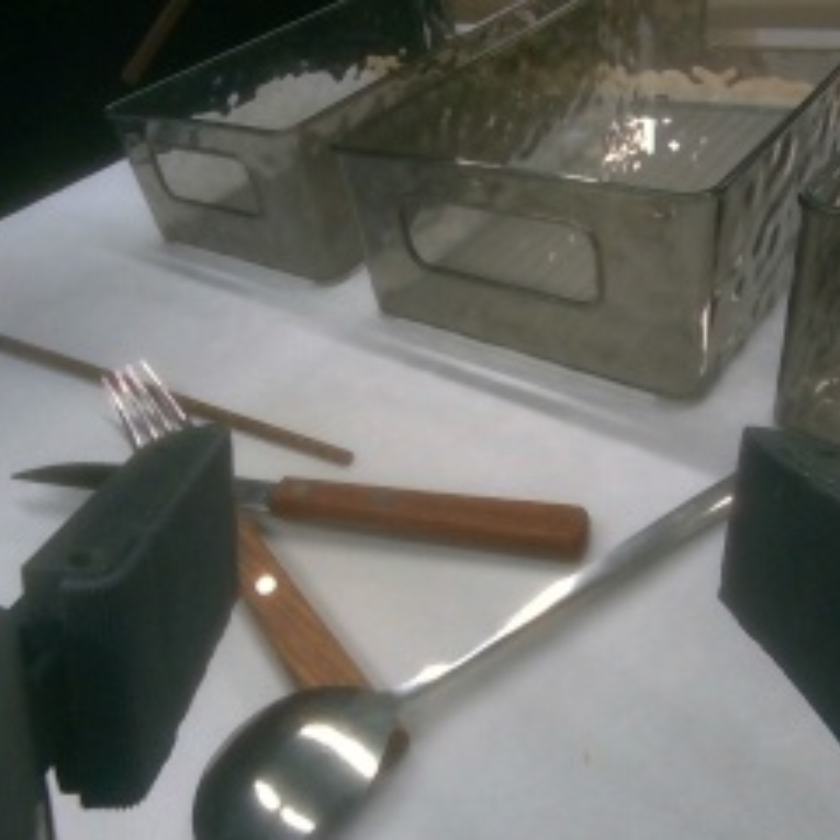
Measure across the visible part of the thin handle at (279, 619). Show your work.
True size ≈ 1.5 cm
Edge pixels: (262, 632), (307, 599)
Size in pixels = sqrt((307 - 262)^2 + (632 - 599)^2) = 56 px
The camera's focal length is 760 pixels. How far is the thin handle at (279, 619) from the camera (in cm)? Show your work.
Distance = focal length * true size / size in pixels = 760 * 1.5 / 56 = 20.4 cm
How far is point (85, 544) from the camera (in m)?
0.070
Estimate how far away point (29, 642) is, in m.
0.066
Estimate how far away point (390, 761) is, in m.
0.183
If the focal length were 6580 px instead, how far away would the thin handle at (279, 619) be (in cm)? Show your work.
Distance = focal length * true size / size in pixels = 6580 * 1.5 / 56 = 176.2 cm
